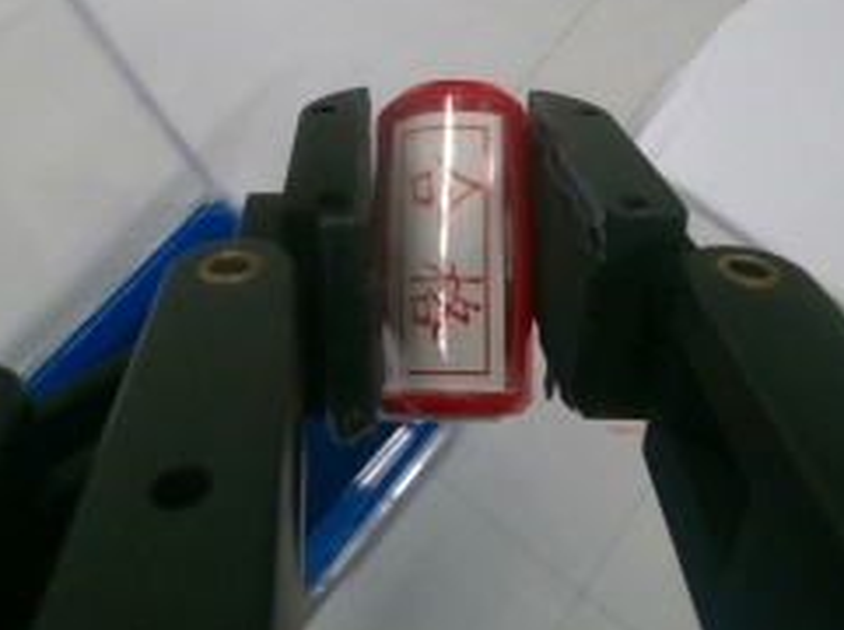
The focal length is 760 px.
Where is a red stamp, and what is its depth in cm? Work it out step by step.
Location: (453, 253)
Edges: (453, 82), (453, 418)
Span in pixels = 418 - 82 = 336 px
Real span ≈ 4.6 cm
Distance from the camera = focal length × real span / span in pixels = 760 × 4.6 / 336 = 10.4 cm
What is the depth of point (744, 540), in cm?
6.4
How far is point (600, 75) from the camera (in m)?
0.235
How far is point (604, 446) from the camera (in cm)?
19.5
